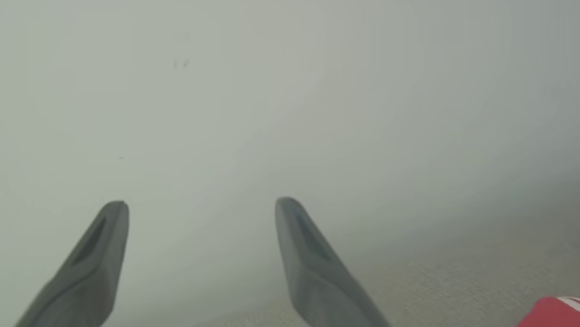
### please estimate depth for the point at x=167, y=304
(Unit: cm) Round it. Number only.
55

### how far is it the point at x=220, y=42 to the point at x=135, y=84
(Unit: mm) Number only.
116

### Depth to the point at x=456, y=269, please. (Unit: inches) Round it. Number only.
17

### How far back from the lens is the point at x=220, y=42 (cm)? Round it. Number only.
45

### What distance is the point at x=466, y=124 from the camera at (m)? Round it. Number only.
0.58

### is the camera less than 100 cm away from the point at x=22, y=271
Yep

